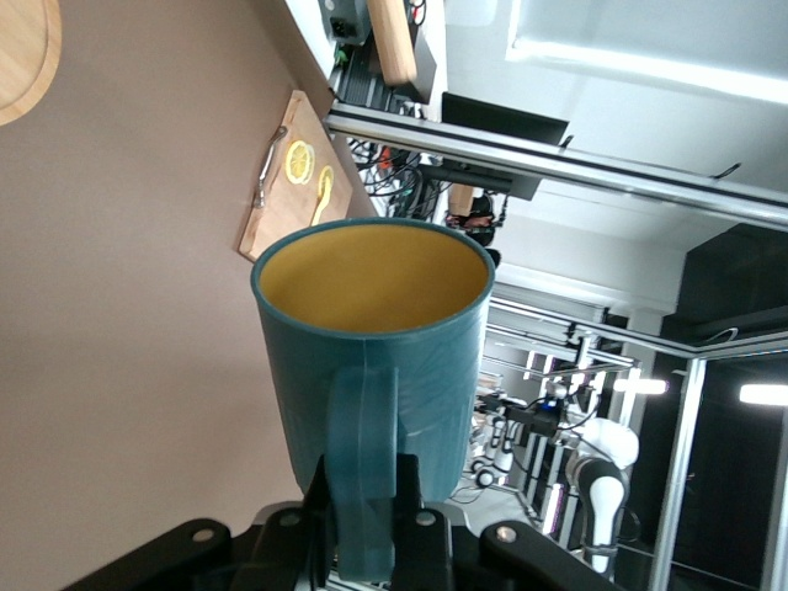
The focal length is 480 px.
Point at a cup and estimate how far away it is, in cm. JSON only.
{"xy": [371, 357], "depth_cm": 12.5}
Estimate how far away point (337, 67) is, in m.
0.784
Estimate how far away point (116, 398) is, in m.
0.458
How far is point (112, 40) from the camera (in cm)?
35.7
